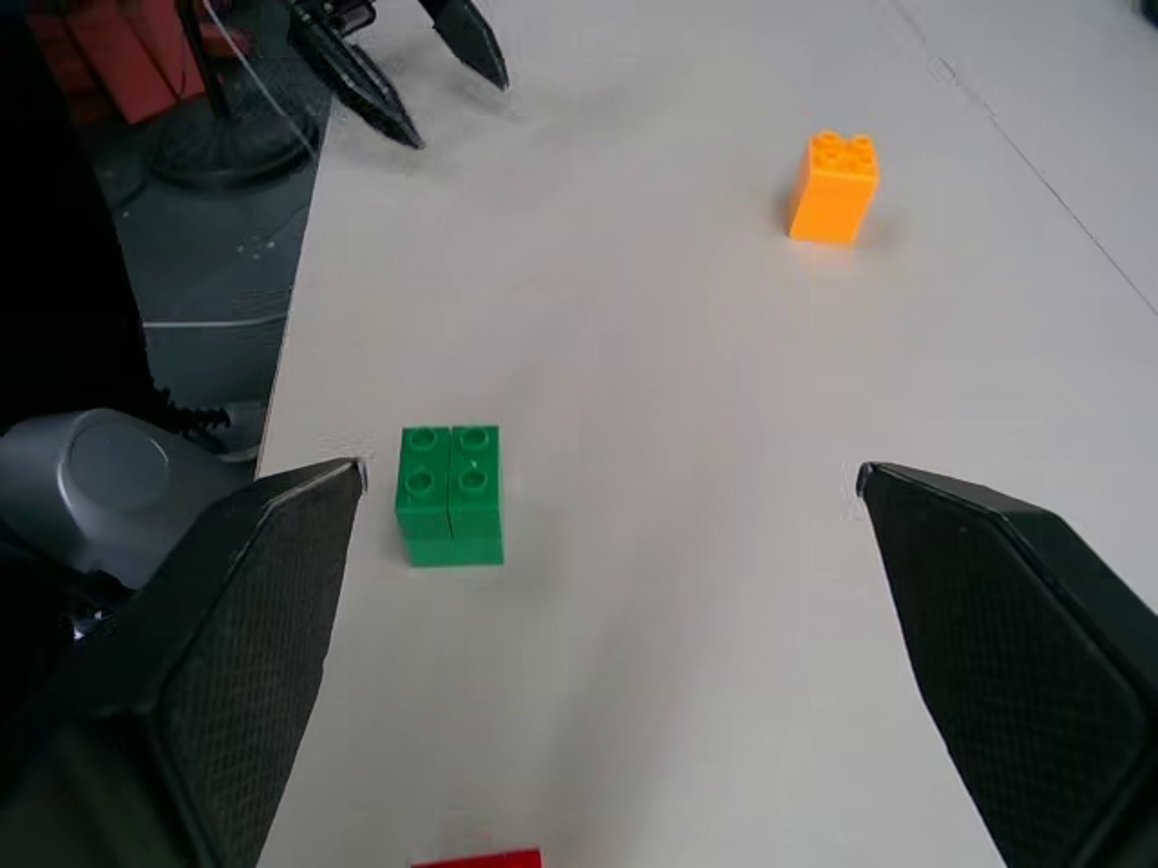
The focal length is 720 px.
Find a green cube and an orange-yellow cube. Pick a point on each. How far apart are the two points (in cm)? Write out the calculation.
Green cube: at (476, 469), depth ≈ 21.0 cm
Orange-yellow cube: at (838, 179), depth ≈ 31.1 cm
Difference in the image plane ≈ 18.9 cm
Depth difference = 31.1 - 21.0 = 10.1 cm
Distance = √(difference in the image plane² + depth difference²) = √(18.9² + 10.1²) = 21.4 cm
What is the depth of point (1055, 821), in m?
0.062
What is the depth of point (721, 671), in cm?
21.6
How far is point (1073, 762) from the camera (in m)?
0.061
